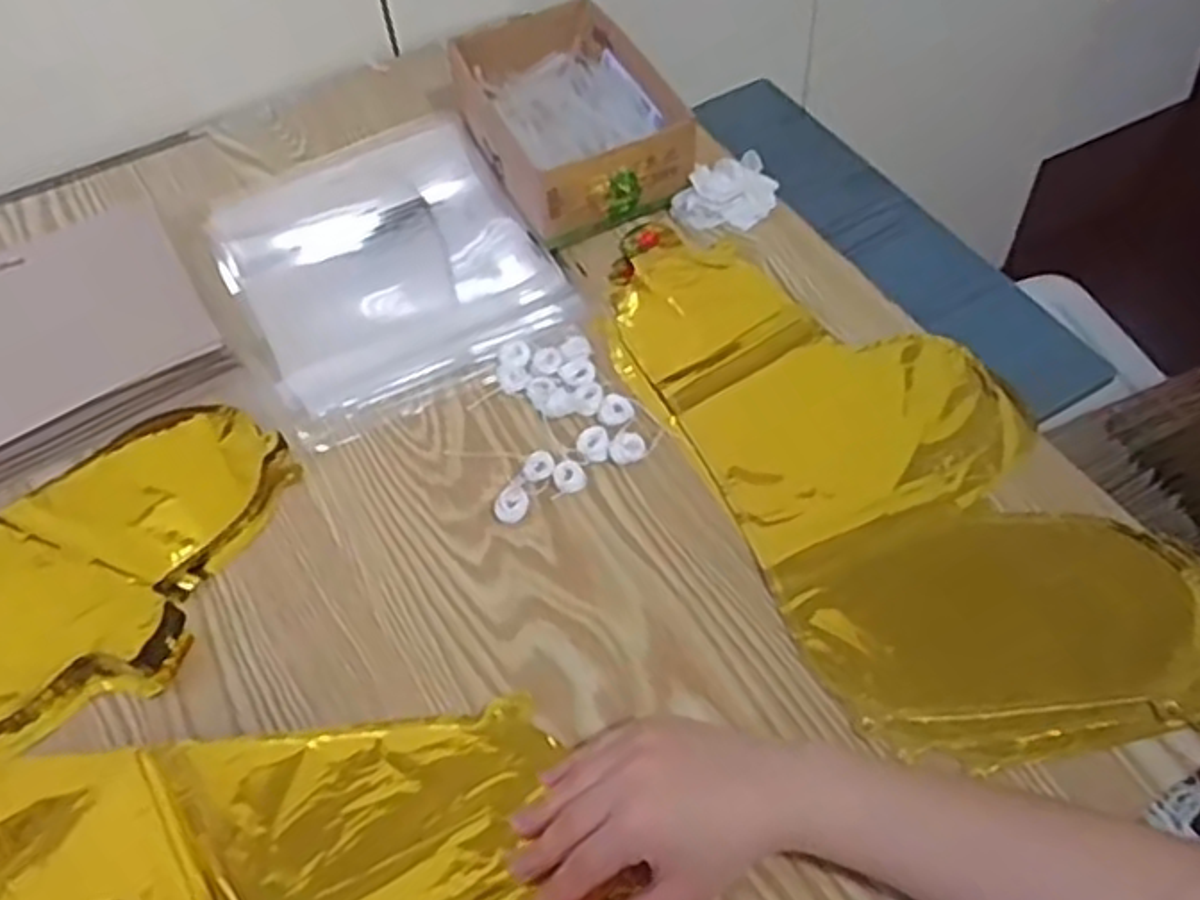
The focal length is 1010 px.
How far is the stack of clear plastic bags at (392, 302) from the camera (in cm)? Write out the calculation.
Endpoints: (251, 334), (514, 210)
Actual span ~ 21.5 cm
Span in pixels = sqrt((514 - 251)**2 + (334 - 210)**2) = 291 px
Distance from the camera = focal length * actual span / span in pixels = 1010 * 21.5 / 291 = 74.6 cm
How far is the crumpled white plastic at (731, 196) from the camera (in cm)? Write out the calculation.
Endpoints: (670, 200), (778, 200)
Actual span ~ 7.8 cm
Span in pixels = 778 - 670 = 108 px
Distance from the camera = focal length * actual span / span in pixels = 1010 * 7.8 / 108 = 72.9 cm
